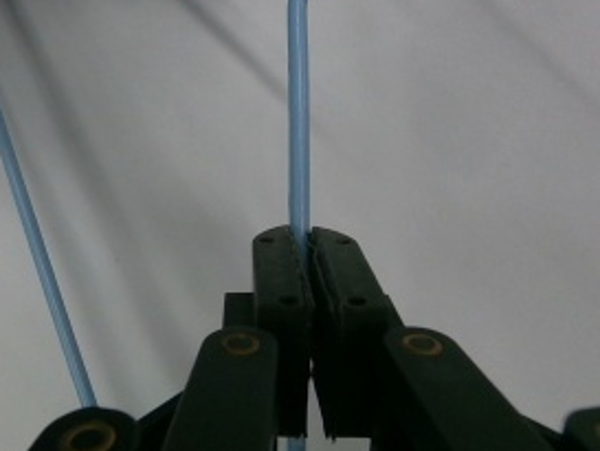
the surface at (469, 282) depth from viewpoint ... 6 in
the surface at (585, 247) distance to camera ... 6 in
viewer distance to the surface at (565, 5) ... 6 in
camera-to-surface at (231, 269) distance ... 6 in
